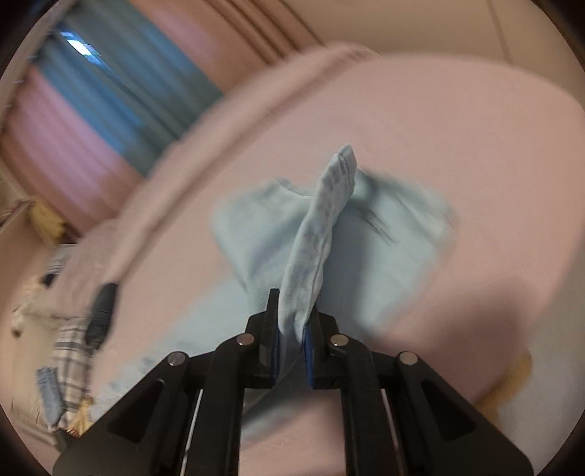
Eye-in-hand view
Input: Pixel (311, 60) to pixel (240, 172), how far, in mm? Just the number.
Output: 461
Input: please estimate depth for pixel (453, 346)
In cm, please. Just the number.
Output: 9
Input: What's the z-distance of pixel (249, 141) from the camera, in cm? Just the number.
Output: 58
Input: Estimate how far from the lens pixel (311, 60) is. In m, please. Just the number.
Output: 0.54
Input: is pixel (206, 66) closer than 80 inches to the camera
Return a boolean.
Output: True
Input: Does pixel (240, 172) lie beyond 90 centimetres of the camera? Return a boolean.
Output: False
